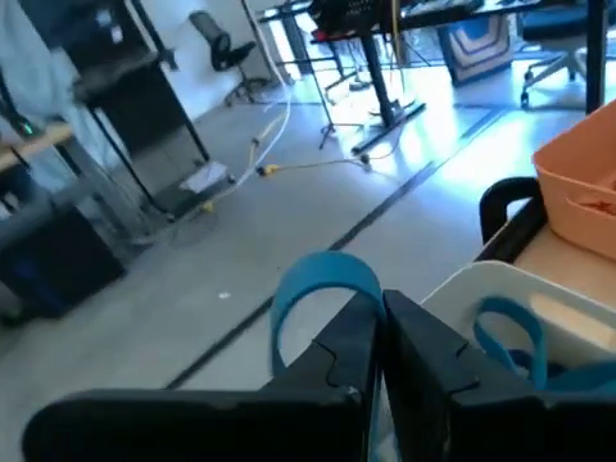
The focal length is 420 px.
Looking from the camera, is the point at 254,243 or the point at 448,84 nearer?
the point at 254,243

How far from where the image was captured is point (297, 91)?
4328 millimetres

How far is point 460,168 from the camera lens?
224.1 cm

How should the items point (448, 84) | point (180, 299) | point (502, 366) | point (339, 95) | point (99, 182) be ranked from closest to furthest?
1. point (502, 366)
2. point (180, 299)
3. point (99, 182)
4. point (448, 84)
5. point (339, 95)

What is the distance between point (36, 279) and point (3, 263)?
166 millimetres

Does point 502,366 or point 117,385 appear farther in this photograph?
point 117,385

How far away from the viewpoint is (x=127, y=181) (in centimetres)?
314.1

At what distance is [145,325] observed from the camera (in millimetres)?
2059

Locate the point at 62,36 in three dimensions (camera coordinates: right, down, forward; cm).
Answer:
(-143.6, -114.1, 255.7)

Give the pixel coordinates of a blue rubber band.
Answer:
(320,294)

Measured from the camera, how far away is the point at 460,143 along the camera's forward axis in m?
2.49

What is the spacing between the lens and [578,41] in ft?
6.84

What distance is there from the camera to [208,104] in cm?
435.0

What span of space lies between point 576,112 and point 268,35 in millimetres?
3025

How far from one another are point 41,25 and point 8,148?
72.9 cm

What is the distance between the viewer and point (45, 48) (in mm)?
2808

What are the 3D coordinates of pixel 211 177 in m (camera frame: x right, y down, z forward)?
(-0.700, -0.387, 3.105)

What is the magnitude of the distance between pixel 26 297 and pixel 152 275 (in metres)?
0.62
